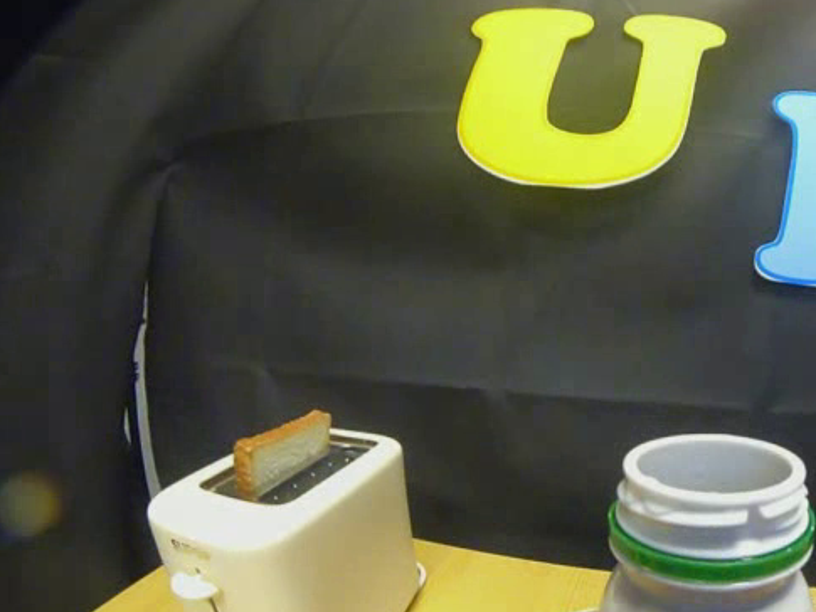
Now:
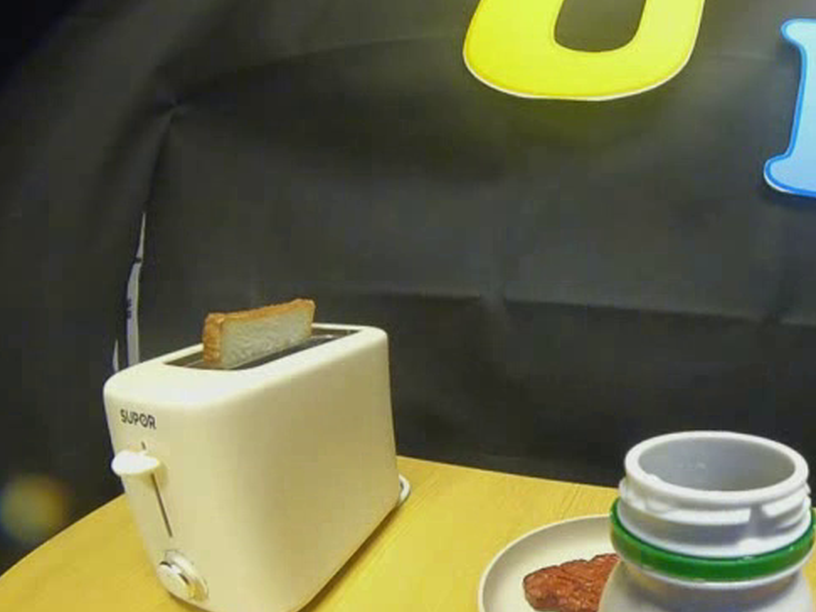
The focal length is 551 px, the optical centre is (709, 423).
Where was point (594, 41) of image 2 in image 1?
[587, 121]
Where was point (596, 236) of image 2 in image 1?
[593, 328]
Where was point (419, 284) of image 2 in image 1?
[422, 375]
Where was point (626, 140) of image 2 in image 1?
[620, 226]
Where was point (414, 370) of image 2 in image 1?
[423, 461]
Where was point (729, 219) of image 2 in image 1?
[720, 309]
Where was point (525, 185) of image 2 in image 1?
[524, 276]
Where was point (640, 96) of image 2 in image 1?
[632, 183]
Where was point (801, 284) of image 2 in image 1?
[789, 372]
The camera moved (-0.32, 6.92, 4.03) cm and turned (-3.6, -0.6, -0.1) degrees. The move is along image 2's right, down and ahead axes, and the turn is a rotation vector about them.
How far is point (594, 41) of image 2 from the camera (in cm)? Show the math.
Match in image 1: (587, 121)
Lens distortion: too large to triangulate
Depth by eye ≈ 47.2 cm
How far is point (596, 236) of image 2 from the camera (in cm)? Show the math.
Match in image 1: (593, 328)
Lens distortion: too large to triangulate
Depth by eye ≈ 54.3 cm
